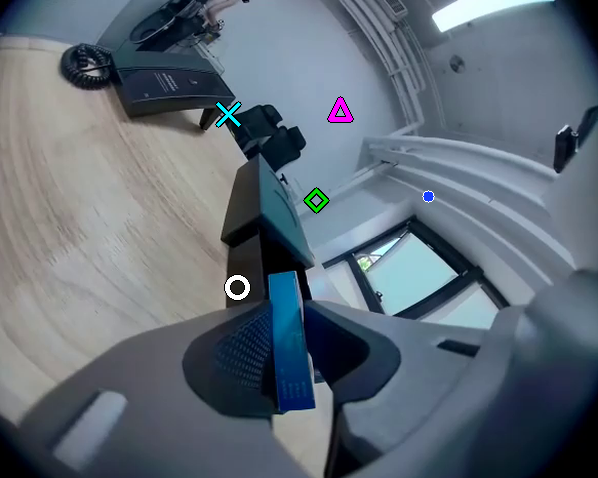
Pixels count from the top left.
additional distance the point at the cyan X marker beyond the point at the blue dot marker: 0.34 m.
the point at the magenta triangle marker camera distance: 1.80 m.
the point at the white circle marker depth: 0.15 m.
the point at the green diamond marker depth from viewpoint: 2.14 m.
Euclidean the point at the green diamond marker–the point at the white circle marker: 2.09 m.
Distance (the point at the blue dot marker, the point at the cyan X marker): 2.72 m.
